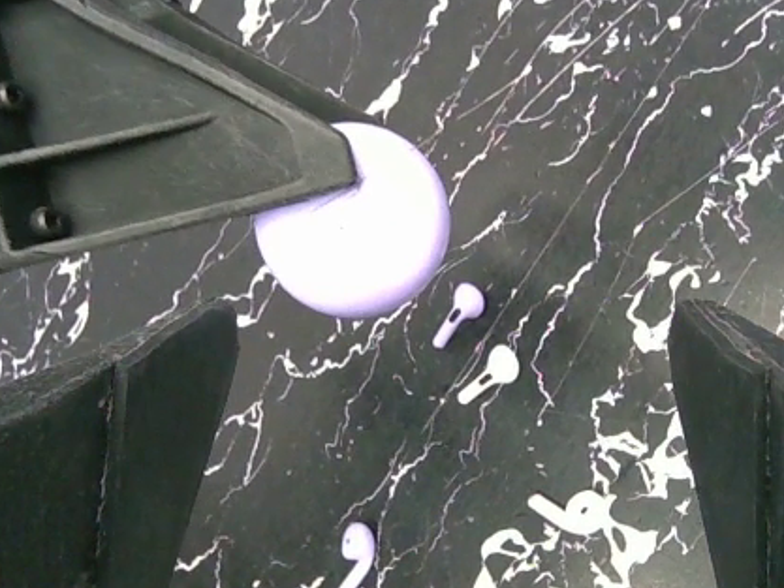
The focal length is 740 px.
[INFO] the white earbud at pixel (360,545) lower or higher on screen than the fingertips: lower
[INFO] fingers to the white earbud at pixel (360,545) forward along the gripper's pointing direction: 2cm
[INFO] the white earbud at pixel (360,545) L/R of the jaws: left
